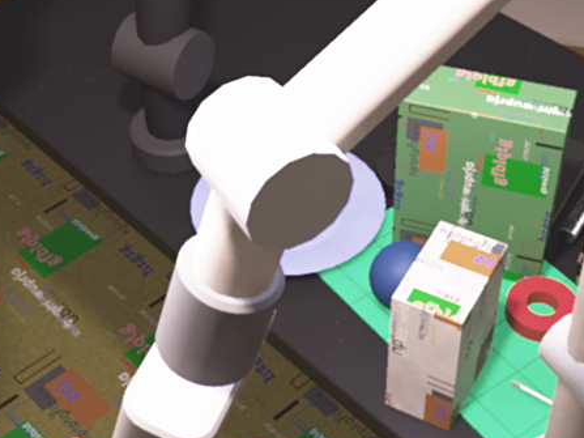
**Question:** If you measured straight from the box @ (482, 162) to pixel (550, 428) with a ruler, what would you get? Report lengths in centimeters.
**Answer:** roughly 27 centimetres

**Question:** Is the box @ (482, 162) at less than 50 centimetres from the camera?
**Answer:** no

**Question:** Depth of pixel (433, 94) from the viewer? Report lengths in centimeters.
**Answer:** roughly 109 centimetres

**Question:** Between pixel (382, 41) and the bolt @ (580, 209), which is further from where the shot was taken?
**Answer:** the bolt @ (580, 209)

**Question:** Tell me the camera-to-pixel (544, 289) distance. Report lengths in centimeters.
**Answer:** roughly 117 centimetres

